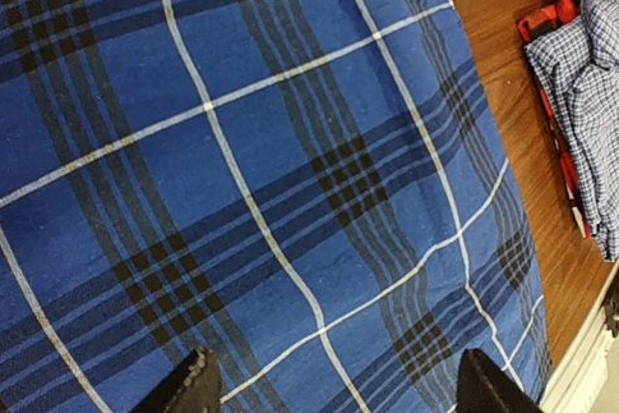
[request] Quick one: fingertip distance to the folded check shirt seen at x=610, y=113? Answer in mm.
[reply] 361 mm.
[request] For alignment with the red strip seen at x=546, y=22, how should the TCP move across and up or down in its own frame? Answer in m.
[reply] Right 0.191 m, up 0.049 m.
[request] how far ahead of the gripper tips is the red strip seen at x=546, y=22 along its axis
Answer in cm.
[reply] 30.6 cm.
